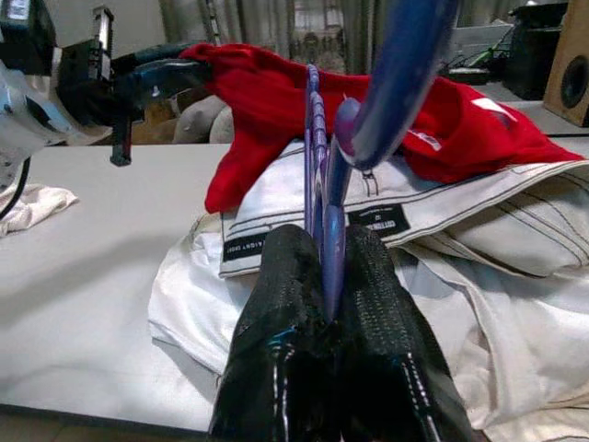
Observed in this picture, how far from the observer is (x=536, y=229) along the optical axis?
0.250m

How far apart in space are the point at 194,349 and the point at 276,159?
6.92 inches

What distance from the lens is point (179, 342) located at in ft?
1.091

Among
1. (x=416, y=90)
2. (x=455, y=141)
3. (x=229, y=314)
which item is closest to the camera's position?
(x=416, y=90)

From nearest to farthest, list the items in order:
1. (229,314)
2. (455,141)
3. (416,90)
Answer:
(416,90) < (455,141) < (229,314)

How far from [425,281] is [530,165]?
0.107m

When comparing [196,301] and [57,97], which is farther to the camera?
[196,301]

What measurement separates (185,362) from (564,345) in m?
0.302

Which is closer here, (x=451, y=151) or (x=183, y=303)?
(x=451, y=151)

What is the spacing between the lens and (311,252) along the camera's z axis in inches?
3.02

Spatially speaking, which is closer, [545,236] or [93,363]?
[545,236]

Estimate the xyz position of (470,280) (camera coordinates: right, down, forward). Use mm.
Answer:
(138, 47, 289)

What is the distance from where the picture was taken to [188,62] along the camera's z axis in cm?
28.1

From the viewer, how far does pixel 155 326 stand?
0.371 m

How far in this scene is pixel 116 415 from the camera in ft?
0.992

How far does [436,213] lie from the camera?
0.255m

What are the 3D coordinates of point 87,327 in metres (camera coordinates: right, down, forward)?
(-0.217, 0.114, 0.396)

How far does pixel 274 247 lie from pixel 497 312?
10.12 inches

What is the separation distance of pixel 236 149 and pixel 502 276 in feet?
0.787

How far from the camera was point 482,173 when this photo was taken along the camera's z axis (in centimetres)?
26.2

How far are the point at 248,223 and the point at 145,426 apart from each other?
18.3 centimetres

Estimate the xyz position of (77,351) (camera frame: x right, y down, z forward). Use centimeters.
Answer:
(-21.0, 12.9, 36.6)

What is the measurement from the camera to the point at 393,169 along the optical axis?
285 mm
